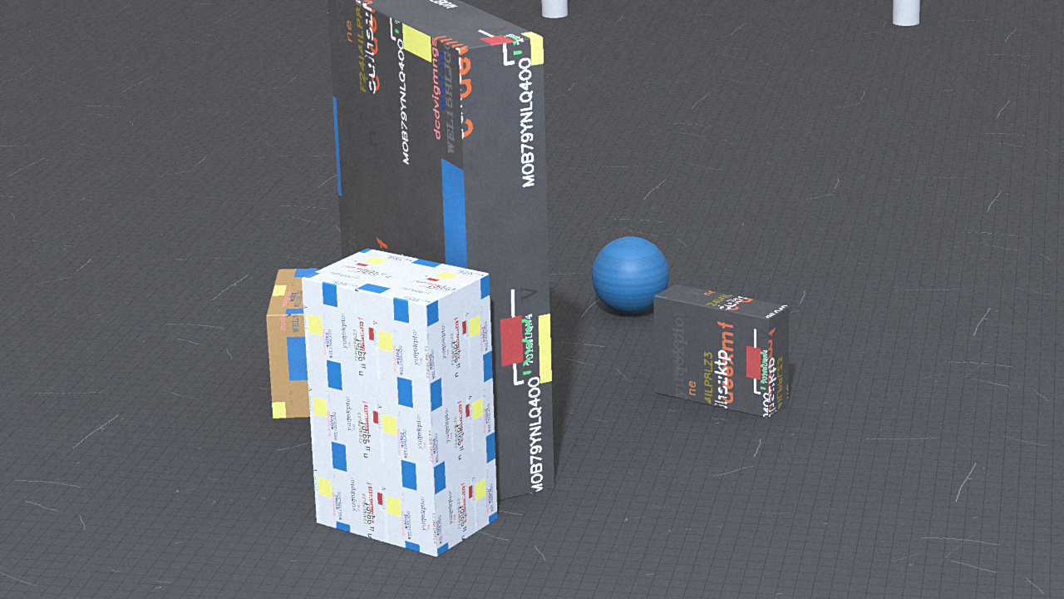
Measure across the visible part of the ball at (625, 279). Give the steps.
Actual size ≈ 5.6 cm
Endpoints: (606, 305), (653, 244)
Size in the image = √((653 − 606)² + (305 − 244)²) = 77 px
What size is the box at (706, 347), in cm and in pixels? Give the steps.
Actual size ≈ 9.2 cm
Endpoints: (654, 337), (788, 364)
Size in the image = √((788 − 654)² + (364 − 337)²) = 137 px
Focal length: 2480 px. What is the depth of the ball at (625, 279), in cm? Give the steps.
Depth = focal length × actual size ÷ size in the image = 2480 × 5.6 ÷ 77 = 180.4 cm
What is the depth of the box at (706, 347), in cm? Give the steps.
Depth = focal length × actual size ÷ size in the image = 2480 × 9.2 ÷ 137 = 166.5 cm
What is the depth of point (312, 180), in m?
2.152
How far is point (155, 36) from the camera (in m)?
2.663
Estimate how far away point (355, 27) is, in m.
1.544
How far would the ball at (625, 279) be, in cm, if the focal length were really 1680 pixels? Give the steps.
Depth = focal length × actual size ÷ size in the image = 1680 × 5.6 ÷ 77 = 122.2 cm
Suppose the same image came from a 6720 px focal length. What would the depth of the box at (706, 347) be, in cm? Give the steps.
Depth = focal length × actual size ÷ size in the image = 6720 × 9.2 ÷ 137 = 451.3 cm
